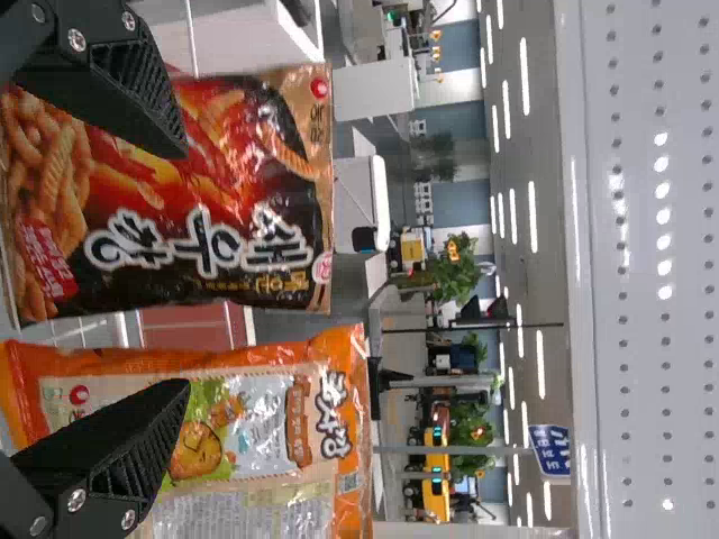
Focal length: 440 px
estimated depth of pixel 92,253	26.4 centimeters.
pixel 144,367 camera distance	27.4 centimeters.
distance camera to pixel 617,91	25.1 centimeters.
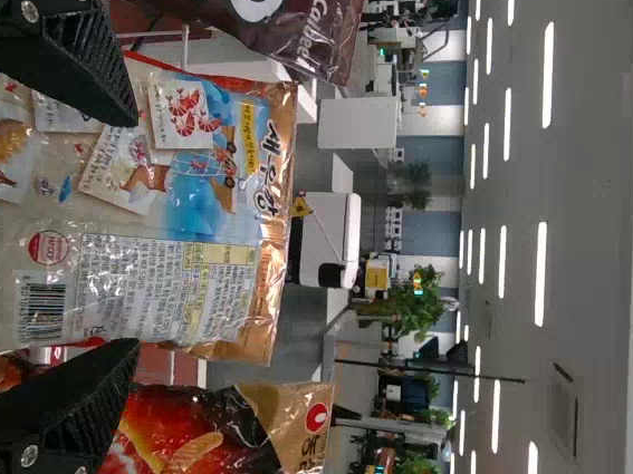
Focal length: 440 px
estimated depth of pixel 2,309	18.2 centimeters.
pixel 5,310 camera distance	18.2 centimeters.
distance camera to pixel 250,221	24.1 centimeters.
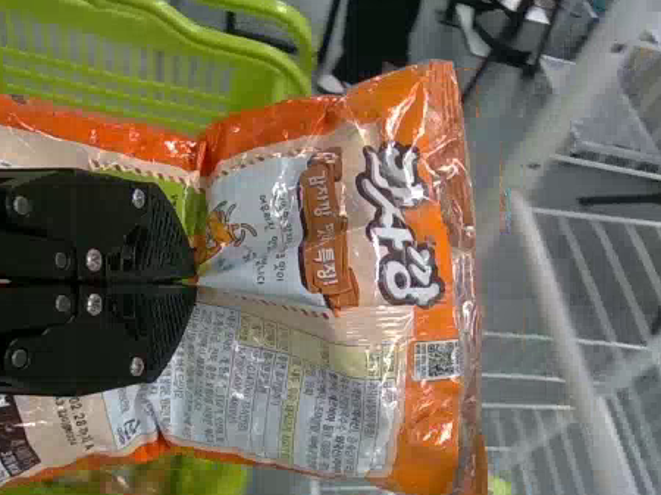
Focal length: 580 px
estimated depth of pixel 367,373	16.2 centimeters.
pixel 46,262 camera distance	12.2 centimeters.
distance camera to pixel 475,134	185.4 centimeters.
